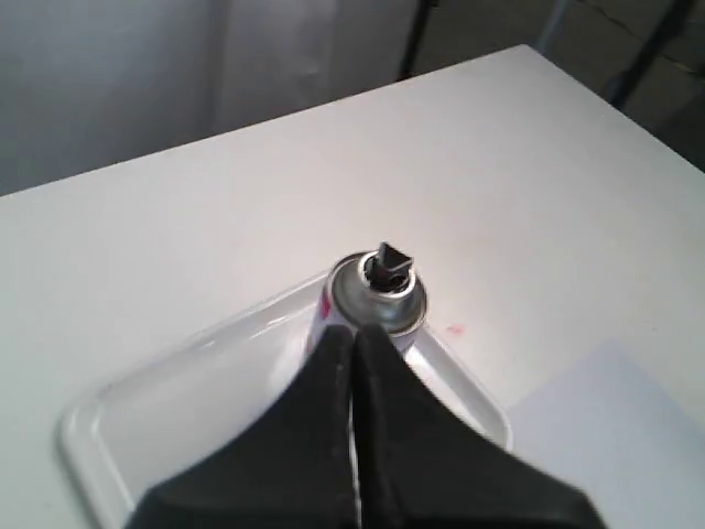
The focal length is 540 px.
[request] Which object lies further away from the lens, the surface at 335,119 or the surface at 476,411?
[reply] The surface at 335,119 lies farther out.
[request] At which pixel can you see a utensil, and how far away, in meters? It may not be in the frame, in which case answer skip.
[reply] skip
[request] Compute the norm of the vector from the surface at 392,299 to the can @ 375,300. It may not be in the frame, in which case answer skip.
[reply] 0.009 meters
